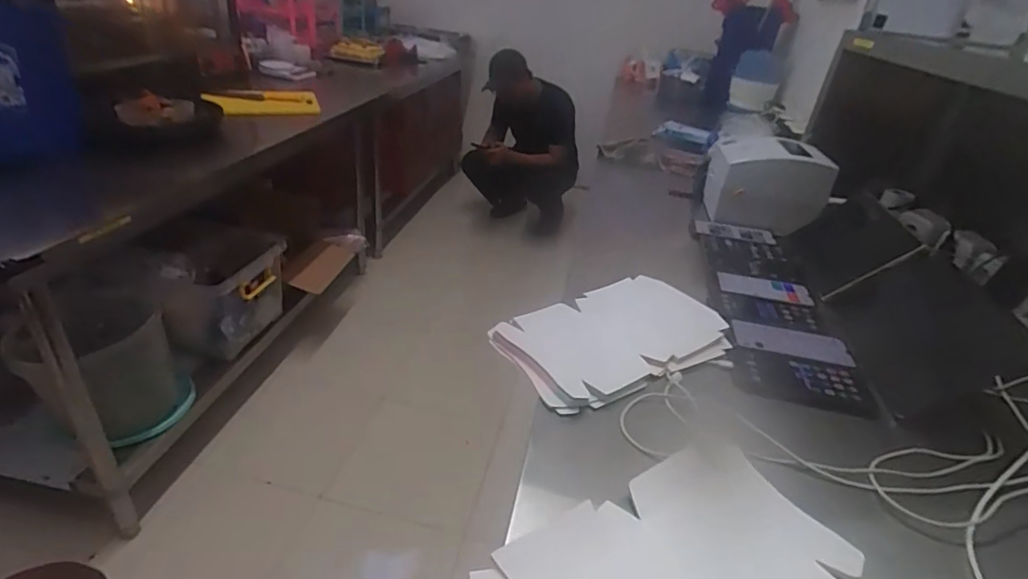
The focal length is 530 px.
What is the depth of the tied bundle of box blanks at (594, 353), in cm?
73.0
